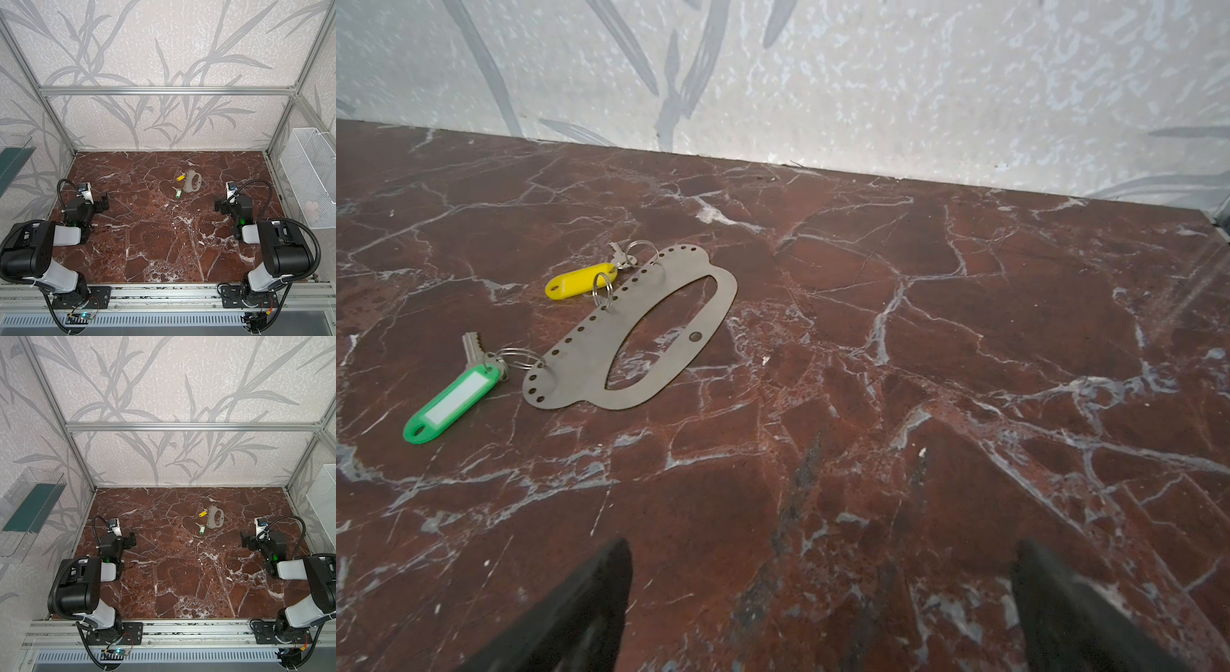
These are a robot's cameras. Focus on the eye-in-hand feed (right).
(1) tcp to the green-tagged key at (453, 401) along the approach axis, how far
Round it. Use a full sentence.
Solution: The approach depth from the fingertips to the green-tagged key at (453, 401) is about 4 inches.
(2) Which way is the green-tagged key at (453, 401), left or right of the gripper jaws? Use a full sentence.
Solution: Measured against the claw, the green-tagged key at (453, 401) lies left.
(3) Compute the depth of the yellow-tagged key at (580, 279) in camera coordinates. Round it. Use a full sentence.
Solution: The photo places the yellow-tagged key at (580, 279) at a depth of 11 inches.
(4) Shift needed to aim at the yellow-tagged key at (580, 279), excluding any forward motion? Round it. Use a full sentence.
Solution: Along its own axes, the gripper should go toward the yellow-tagged key at (580, 279) by 6 inches left and 0 inches up.
